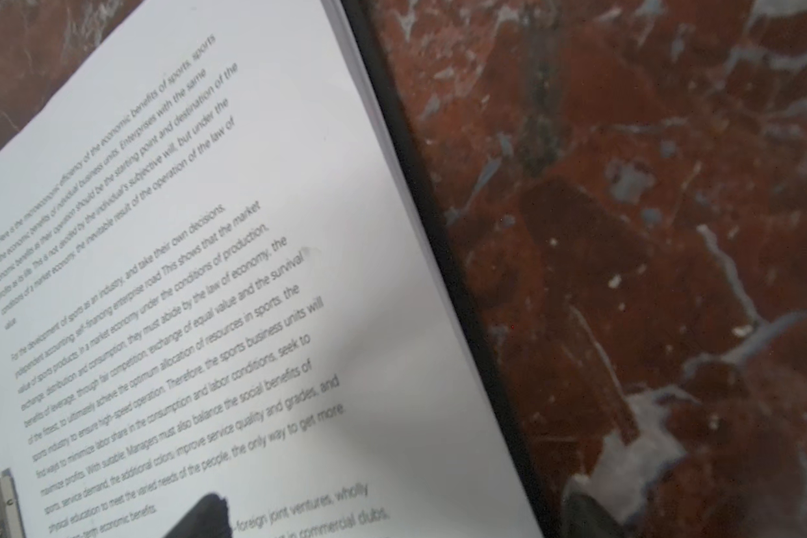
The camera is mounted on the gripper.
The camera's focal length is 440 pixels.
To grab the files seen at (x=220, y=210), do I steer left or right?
Left
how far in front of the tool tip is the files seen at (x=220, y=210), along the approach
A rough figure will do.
About 7cm
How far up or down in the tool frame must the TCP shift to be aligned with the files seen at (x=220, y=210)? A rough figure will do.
Up by 4cm
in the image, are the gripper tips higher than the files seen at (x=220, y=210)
No
